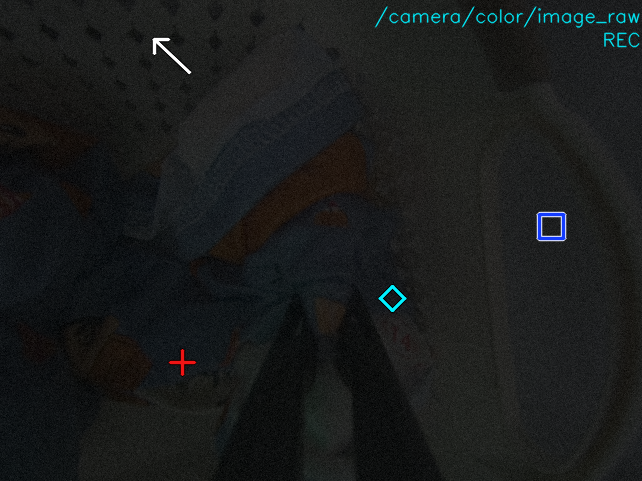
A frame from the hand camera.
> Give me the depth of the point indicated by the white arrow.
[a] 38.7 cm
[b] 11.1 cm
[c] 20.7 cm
[b]
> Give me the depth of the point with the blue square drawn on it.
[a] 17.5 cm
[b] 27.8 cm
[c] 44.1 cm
[b]
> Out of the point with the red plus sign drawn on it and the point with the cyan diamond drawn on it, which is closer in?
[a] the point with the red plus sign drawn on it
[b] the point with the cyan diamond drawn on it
[b]
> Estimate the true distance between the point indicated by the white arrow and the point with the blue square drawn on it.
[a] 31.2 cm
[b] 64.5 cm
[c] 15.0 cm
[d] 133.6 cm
[a]
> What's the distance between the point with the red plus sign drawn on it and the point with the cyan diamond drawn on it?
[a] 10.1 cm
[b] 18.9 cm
[a]
